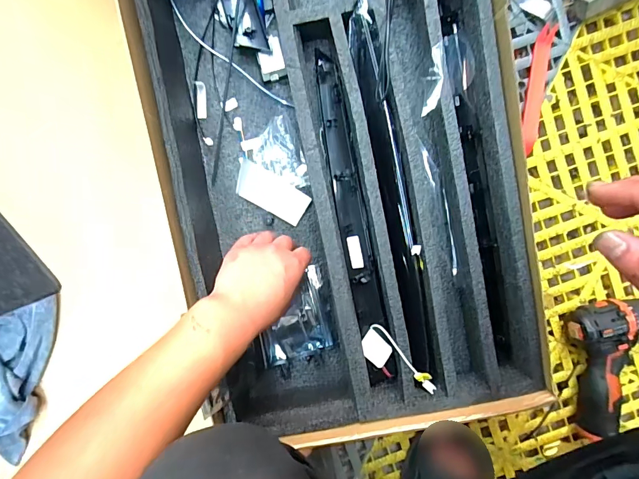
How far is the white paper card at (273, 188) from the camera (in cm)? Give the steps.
Edges: (238, 172), (306, 210)
Physical span: about 10.8 cm
Span in pixels = sqrt((306 - 238)^2 + (210 - 172)^2) = 78 px
Focal length: about 380 px
Depth = focal length * physical span / span in pixels = 380 * 10.8 / 78 = 52.6 cm
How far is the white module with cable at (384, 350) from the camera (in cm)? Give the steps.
Edges: (368, 328), (433, 394)
Physical span: about 11.5 cm
Span in pixels = sqrt((433 - 368)^2 + (394 - 328)^2) = 93 px
Depth = focal length * physical span / span in pixels = 380 * 11.5 / 93 = 47.0 cm
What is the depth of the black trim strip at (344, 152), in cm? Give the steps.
Edges: (321, 51), (364, 283)
Physical span: about 29.3 cm
Span in pixels = sqrt((364 - 321)^2 + (283 - 51)^2) = 236 px
Depth = focal length * physical span / span in pixels = 380 * 29.3 / 236 = 47.2 cm
